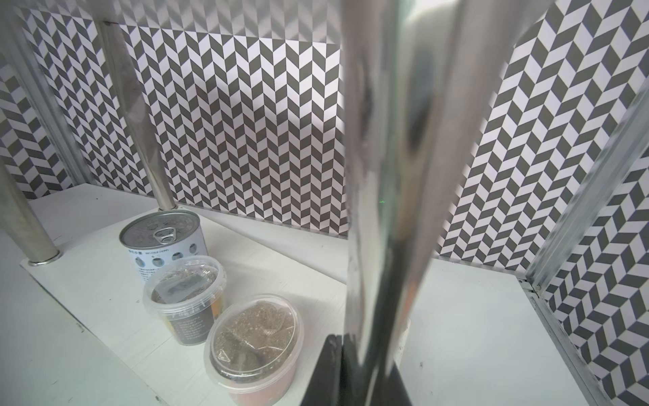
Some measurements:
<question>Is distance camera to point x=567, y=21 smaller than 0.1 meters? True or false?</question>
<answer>False</answer>
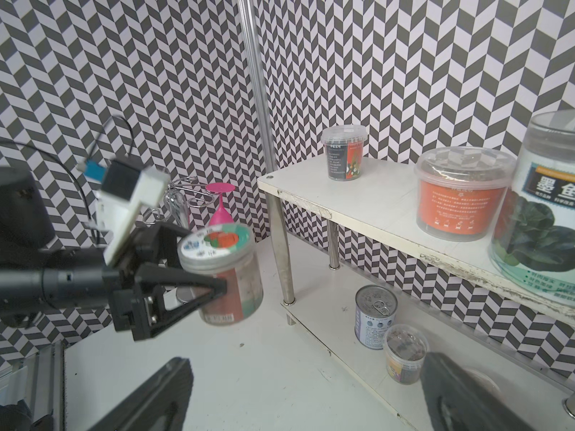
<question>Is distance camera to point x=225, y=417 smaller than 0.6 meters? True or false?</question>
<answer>True</answer>
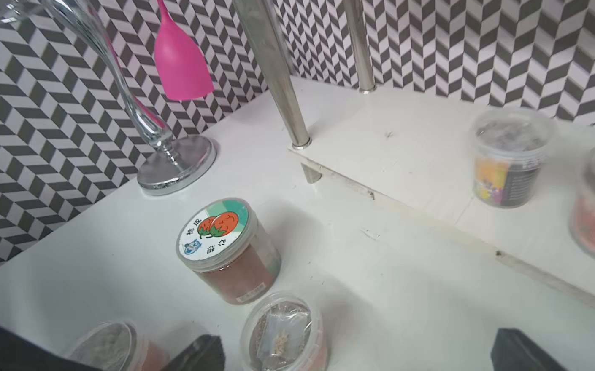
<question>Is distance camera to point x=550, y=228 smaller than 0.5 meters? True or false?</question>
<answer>True</answer>
